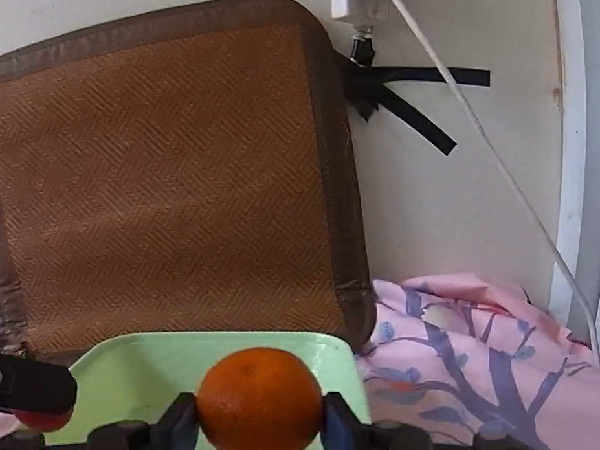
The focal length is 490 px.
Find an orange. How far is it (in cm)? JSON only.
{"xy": [259, 401], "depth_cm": 12.4}
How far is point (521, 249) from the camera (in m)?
0.484
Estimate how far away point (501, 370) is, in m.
0.338
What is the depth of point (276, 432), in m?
0.125
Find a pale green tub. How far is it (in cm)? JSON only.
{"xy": [133, 375], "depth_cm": 32.8}
